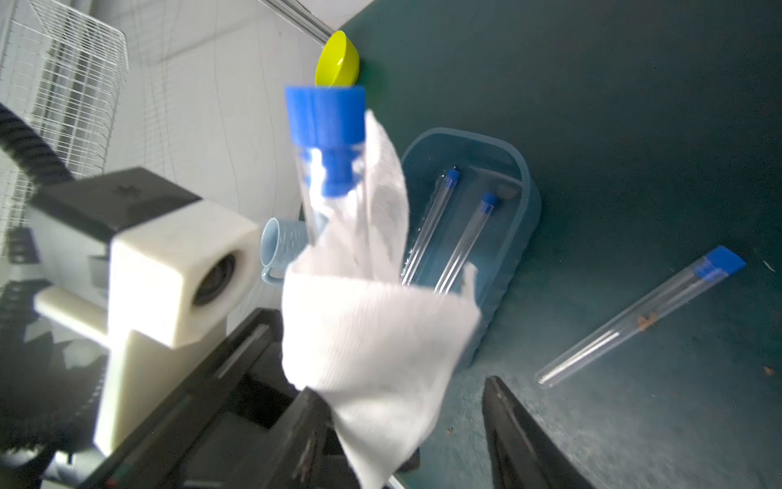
<question>If arms enter from the left and right edges of the photo and the nearer arm always does the grasp, should the left arm take the test tube at <721, 263>?
A) no
B) yes</question>
<answer>A) no</answer>
<question>Moving sideways, through which edge could the test tube at <721, 263> leave the frame after the shorter trip: right or left?
A) right
B) left</question>
<answer>A) right</answer>
